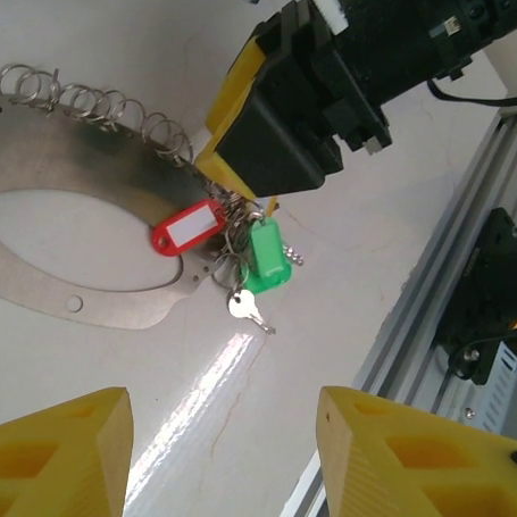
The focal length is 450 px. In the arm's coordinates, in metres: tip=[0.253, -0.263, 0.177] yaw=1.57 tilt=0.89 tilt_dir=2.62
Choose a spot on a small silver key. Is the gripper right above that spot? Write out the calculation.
Small silver key: pixel (246, 307)
Spot straight below the gripper: (60, 391)
Gap right in the picture ~ 0.114 m
Gap up in the picture ~ 0.051 m
Picture right, in the arm's axes = (cos(yaw), sin(yaw)) = (cos(1.57), sin(1.57)) = (0.001, 1.000)
Picture up, in the arm's axes = (-sin(yaw), cos(yaw)) = (-1.000, 0.001)
Move = gap right * picture right + gap up * picture up = 0.114 * (0.001, 1.000) + 0.051 * (-1.000, 0.001) = (-0.051, 0.114) m
New position = tip + move = (0.253, -0.263) + (-0.051, 0.114) = (0.202, -0.149) m
Length of the move = sqrt((-0.051)**2 + 0.114**2) = 0.125 m
Lined up (within 0.02 m)? 0.125 >= 0.02, so no
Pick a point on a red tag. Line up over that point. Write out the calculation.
Red tag: pixel (190, 225)
Spot straight below the gripper: (60, 391)
Gap right in the picture ~ 0.066 m
Gap up in the picture ~ 0.096 m
Picture right, in the arm's axes = (cos(yaw), sin(yaw)) = (cos(1.57), sin(1.57)) = (0.001, 1.000)
Picture up, in the arm's axes = (-sin(yaw), cos(yaw)) = (-1.000, 0.001)
Move = gap right * picture right + gap up * picture up = 0.066 * (0.001, 1.000) + 0.096 * (-1.000, 0.001) = (-0.096, 0.066) m
New position = tip + move = (0.253, -0.263) + (-0.096, 0.066) = (0.157, -0.197) m
Length of the move = sqrt((-0.096)**2 + 0.066**2) = 0.116 m
Lined up to begin with (within 0.02 m)? 0.116 >= 0.02, so no
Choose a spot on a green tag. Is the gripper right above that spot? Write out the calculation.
Green tag: pixel (264, 252)
Spot straight below the gripper: (60, 391)
Gap right in the picture ~ 0.117 m
Gap up in the picture ~ 0.084 m
Picture right, in the arm's axes = (cos(yaw), sin(yaw)) = (cos(1.57), sin(1.57)) = (0.001, 1.000)
Picture up, in the arm's axes = (-sin(yaw), cos(yaw)) = (-1.000, 0.001)
Move = gap right * picture right + gap up * picture up = 0.117 * (0.001, 1.000) + 0.084 * (-1.000, 0.001) = (-0.084, 0.117) m
New position = tip + move = (0.253, -0.263) + (-0.084, 0.117) = (0.169, -0.146) m
Length of the move = sqrt((-0.084)**2 + 0.117**2) = 0.144 m
Lined up (within 0.02 m)? 0.144 >= 0.02, so no
